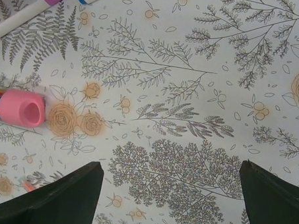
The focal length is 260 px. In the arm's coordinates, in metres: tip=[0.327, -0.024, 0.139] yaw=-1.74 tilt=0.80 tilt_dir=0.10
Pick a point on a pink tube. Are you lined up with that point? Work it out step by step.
Pink tube: at (14, 105)
Spot straight below the gripper: (205, 139)
Offset right in the image ≈ -0.205 m
Offset up in the image ≈ 0.036 m
Image right, in the arm's axes = (cos(yaw), sin(yaw)) = (cos(-1.74), sin(-1.74)) = (-0.168, -0.986)
Image up, in the arm's axes = (-sin(yaw), cos(yaw)) = (0.986, -0.168)
Move = offset right · image right + offset up · image up = -0.205 · (-0.168, -0.986) + 0.036 · (0.986, -0.168) = (0.070, 0.196) m
Goal = tip + move = (0.327, -0.024) + (0.070, 0.196) = (0.397, 0.172) m
Length of the move = √(0.070² + 0.196²) = 0.208 m
Lined up (within 0.02 m)? 0.208 ≥ 0.02, so no
